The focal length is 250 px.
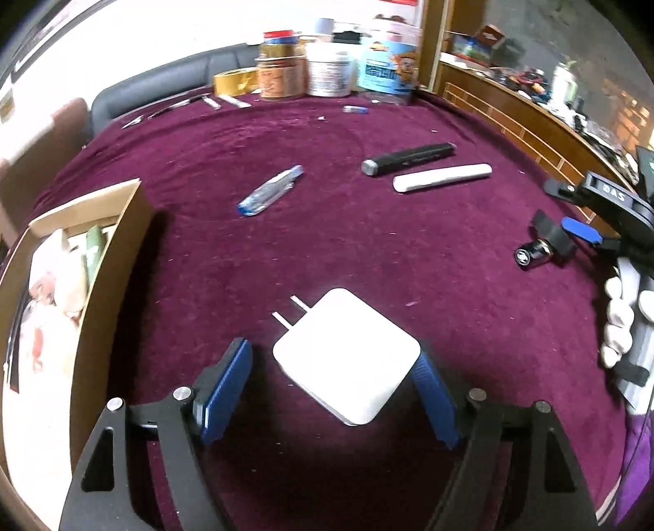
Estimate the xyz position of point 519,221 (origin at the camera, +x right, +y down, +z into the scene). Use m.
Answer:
(0.192, -0.046, 0.197)

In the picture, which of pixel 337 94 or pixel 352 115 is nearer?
pixel 352 115

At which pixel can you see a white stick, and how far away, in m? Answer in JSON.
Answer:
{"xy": [442, 177], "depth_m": 0.206}

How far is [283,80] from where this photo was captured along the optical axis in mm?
326

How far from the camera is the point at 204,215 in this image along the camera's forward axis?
6.87 inches

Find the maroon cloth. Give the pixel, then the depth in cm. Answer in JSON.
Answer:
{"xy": [368, 253], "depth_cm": 15.8}

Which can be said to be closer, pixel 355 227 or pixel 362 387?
pixel 362 387

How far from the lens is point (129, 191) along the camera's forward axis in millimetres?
147

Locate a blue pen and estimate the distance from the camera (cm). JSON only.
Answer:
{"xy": [271, 192], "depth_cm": 18.6}

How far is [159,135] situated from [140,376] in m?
0.35

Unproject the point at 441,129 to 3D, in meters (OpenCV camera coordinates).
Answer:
(0.172, -0.208, 0.316)

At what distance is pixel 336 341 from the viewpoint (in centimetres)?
10.1

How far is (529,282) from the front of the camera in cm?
15.2

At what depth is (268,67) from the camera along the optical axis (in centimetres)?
30.6

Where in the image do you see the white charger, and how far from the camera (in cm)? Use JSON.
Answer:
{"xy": [347, 365], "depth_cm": 9.5}

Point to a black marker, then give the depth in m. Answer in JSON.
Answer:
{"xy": [409, 159], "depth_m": 0.222}

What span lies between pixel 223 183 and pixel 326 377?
0.18 meters

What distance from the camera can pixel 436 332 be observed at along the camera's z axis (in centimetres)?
12.7

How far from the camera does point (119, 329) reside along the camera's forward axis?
4.45 inches

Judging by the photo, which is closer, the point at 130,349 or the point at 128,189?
the point at 130,349

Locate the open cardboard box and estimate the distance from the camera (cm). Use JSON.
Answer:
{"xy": [116, 262], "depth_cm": 11.6}

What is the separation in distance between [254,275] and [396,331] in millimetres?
86

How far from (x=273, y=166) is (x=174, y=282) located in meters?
0.14
